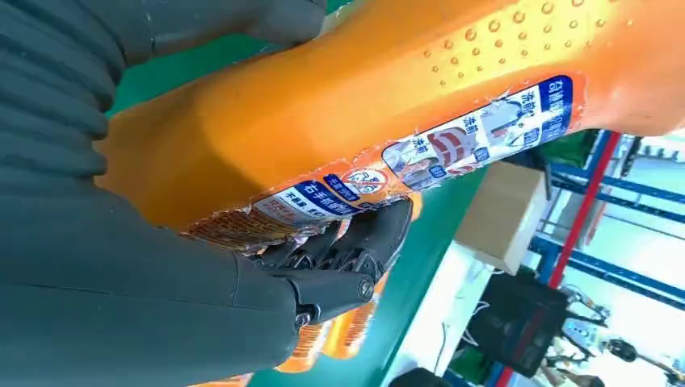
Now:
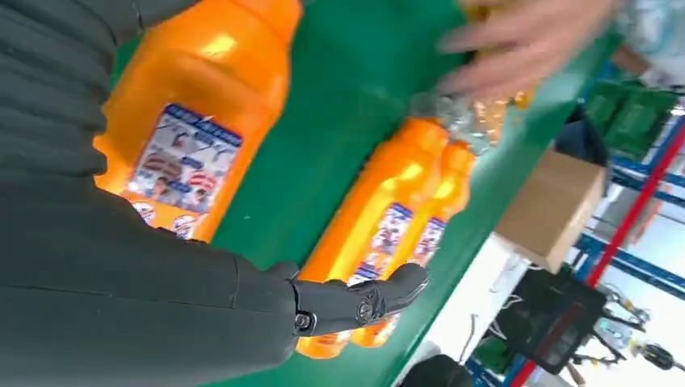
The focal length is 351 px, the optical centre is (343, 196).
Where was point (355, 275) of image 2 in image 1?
hidden
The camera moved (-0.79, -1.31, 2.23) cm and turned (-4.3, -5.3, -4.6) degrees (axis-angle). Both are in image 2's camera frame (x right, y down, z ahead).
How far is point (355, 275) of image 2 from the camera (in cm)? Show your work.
In image 1: hidden, so can't triangulate
Depth ≈ 35.1 cm
